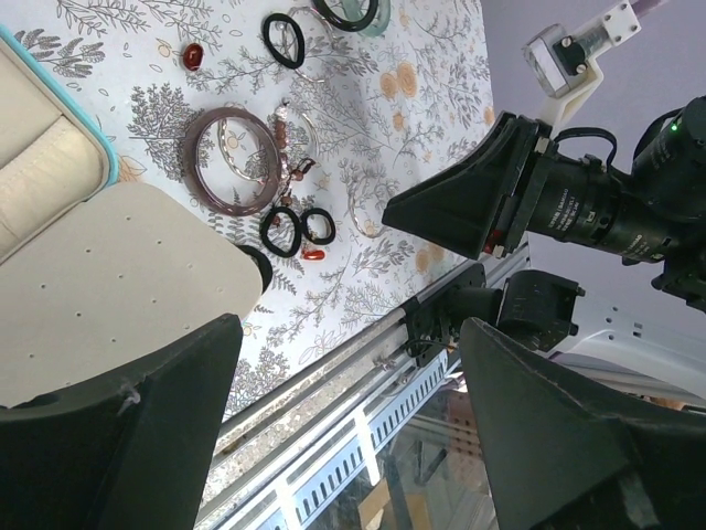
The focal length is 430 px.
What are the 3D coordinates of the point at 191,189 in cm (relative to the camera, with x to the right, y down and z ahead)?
(-11.3, -5.7, 29.6)

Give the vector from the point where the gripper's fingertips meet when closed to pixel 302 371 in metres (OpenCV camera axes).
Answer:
(-0.043, 0.071, 0.233)

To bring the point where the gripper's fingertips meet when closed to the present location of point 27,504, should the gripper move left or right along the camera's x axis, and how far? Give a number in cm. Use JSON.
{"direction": "left", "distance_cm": 4.1}

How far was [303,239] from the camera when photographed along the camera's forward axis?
0.375m

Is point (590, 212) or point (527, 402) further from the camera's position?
point (590, 212)

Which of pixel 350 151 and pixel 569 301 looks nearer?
pixel 350 151

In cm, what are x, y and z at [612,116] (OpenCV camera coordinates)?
(39.3, -23.5, 64.6)

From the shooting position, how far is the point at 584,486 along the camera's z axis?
6.9 centimetres

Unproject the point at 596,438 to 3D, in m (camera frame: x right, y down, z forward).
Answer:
(0.037, 0.026, 0.065)

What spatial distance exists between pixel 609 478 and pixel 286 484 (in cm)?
35.0

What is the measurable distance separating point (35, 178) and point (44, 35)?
0.270 feet

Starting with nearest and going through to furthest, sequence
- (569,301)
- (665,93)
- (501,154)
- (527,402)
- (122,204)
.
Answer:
(527,402)
(122,204)
(501,154)
(569,301)
(665,93)

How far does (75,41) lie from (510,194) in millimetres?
281

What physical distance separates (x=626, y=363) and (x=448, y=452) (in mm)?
254

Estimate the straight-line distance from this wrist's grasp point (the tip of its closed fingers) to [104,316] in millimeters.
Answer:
128

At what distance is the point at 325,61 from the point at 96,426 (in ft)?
1.291

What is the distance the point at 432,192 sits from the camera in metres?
0.316

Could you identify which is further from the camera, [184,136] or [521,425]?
[184,136]

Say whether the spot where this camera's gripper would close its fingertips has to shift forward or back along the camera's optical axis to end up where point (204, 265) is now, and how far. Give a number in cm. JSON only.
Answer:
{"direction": "forward", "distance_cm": 8.1}

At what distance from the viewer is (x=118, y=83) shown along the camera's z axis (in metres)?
0.259

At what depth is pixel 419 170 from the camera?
51.8 cm

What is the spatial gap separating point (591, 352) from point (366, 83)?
0.370 meters

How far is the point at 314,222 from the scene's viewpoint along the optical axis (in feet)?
1.264

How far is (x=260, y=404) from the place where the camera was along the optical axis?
34.5cm

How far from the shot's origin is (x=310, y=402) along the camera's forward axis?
38.5 cm

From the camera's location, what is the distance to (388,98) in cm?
46.9

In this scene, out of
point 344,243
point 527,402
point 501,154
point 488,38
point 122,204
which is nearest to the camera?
point 527,402
